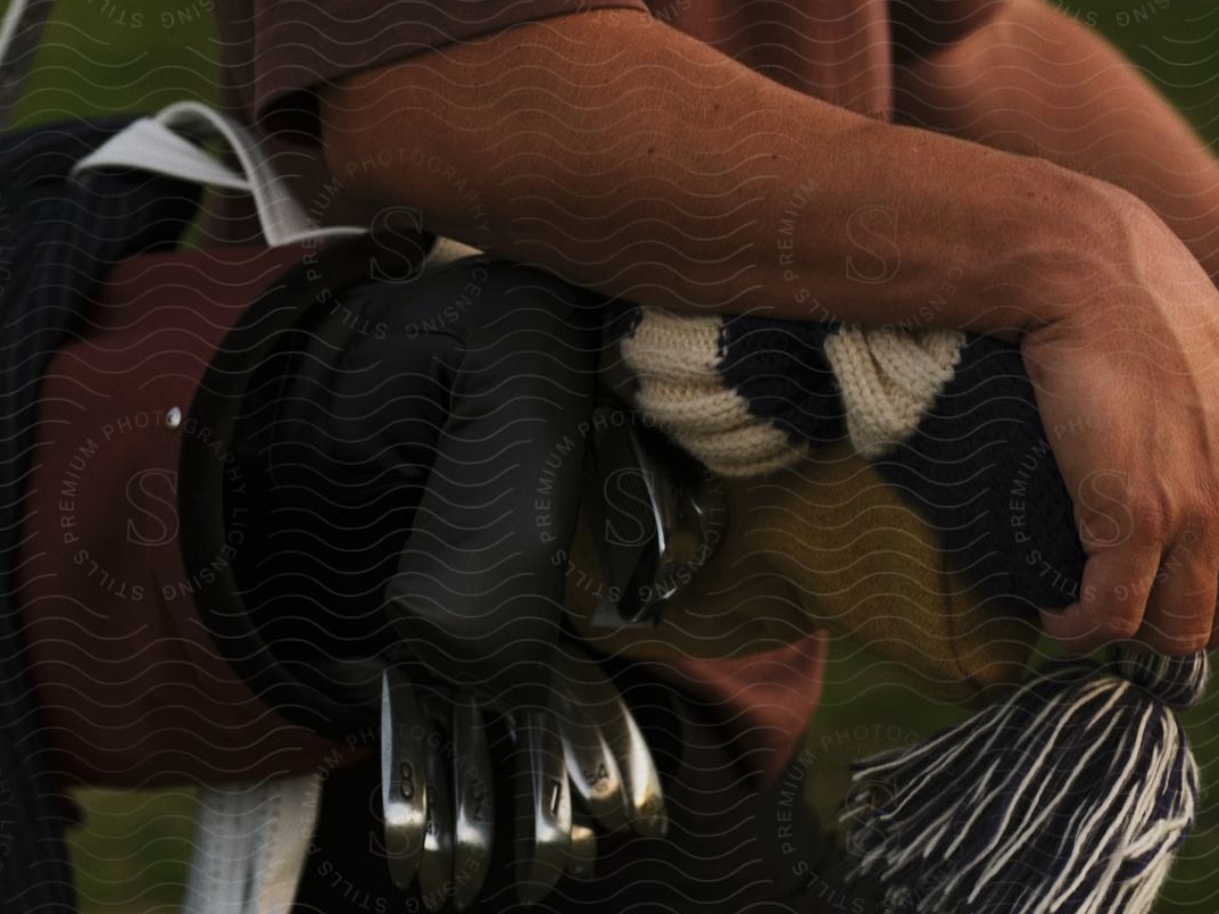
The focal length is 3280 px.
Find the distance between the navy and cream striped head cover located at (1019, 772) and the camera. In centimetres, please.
110.6
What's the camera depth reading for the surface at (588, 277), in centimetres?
107.9
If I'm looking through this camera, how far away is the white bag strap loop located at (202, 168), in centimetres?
117.9
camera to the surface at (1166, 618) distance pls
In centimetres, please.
106.1
